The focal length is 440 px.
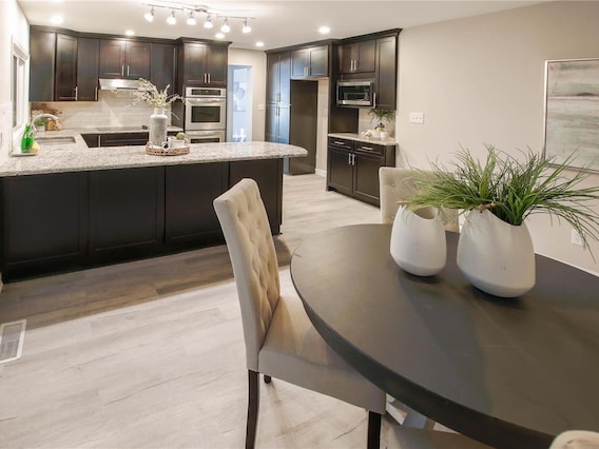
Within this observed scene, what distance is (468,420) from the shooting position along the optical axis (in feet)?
2.93

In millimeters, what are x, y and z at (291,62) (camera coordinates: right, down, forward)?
(-135, -2771, 7595)

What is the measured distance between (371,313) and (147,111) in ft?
23.3

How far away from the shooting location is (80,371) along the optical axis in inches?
86.1

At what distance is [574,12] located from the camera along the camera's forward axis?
377cm

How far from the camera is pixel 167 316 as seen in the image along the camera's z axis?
9.16 feet

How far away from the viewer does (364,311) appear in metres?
1.28

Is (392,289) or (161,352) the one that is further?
(161,352)

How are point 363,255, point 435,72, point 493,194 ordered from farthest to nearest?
point 435,72
point 363,255
point 493,194

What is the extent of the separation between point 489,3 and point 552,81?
37.4 inches

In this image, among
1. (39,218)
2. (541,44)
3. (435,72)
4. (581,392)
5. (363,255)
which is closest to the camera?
(581,392)

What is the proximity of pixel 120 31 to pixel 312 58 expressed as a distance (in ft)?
9.29

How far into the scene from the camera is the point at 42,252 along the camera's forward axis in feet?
10.8

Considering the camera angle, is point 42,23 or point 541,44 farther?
point 42,23

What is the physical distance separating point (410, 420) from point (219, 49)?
6.85m

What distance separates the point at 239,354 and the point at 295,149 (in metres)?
2.54

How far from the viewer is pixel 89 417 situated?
1.86m

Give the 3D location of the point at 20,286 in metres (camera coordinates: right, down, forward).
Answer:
(-1.98, 0.44, 3.17)

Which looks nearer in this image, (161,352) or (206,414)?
(206,414)

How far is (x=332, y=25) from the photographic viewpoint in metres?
5.51

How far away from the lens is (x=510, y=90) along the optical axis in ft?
14.2

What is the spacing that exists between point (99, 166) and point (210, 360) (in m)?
1.76

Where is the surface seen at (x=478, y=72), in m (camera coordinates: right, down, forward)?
(1.88, -1.61, 4.66)
